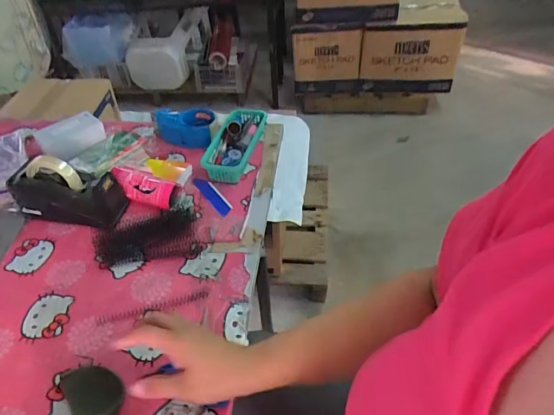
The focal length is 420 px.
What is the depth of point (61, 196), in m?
0.77
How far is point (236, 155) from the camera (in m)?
0.91
